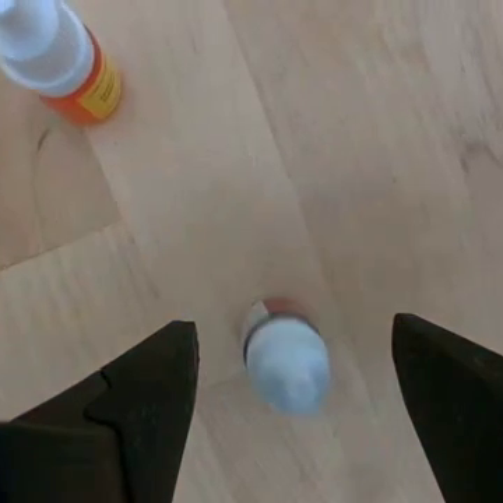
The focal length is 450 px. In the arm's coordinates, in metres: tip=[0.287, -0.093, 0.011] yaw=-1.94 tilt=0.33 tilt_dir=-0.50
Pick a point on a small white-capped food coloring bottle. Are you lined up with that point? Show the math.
Small white-capped food coloring bottle: at (285, 359)
Going straight down, the gripper lands at: (297, 329)
Error right in the image: about -0.006 m
Error up in the image: about -0.001 m
Image right, in the arm's axes = (cos(yaw), sin(yaw)) = (cos(-1.94), sin(-1.94)) = (-0.361, -0.933)
Image up, in the arm's axes = (-sin(yaw), cos(yaw)) = (0.933, -0.361)
Move = error right * image right + error up * image up = -0.006 * (-0.361, -0.933) + (-0.001) * (0.933, -0.361) = (0.001, 0.006) m
Goal = tip + move = (0.287, -0.093) + (0.001, 0.006) = (0.288, -0.087) m
Distance to move = sqrt(0.001^2 + 0.006^2) = 0.006 m
Lined up (within 0.02 m)? 0.006 < 0.02, so yes
